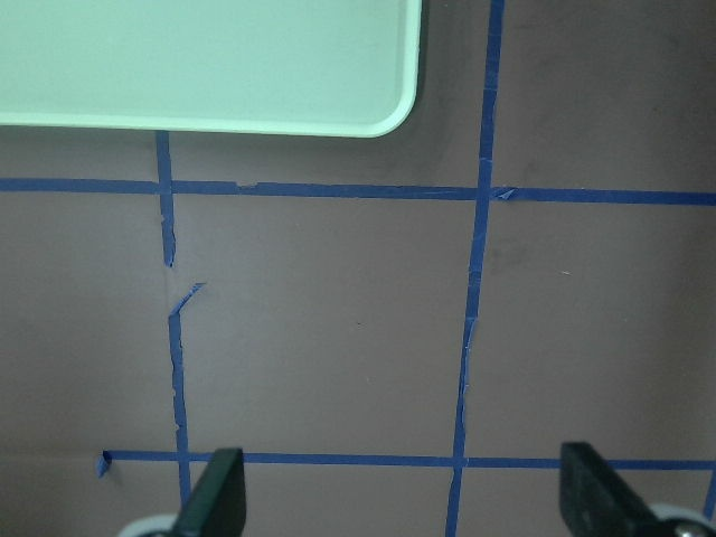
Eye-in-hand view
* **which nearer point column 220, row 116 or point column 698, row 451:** point column 220, row 116
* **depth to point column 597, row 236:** 16.1 inches
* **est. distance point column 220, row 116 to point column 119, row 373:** 9.1 inches
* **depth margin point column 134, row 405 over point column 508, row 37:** 3.1 inches
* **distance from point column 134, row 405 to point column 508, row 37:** 16.5 inches
